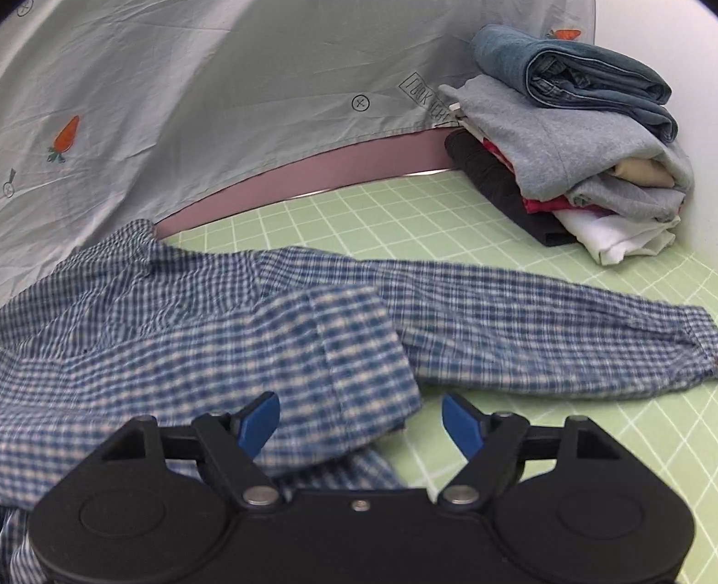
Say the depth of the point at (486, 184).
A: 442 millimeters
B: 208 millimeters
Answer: A
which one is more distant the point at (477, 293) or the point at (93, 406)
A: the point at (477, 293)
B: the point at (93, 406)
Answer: A
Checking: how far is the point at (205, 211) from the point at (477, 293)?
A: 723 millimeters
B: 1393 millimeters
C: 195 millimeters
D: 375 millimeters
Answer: D
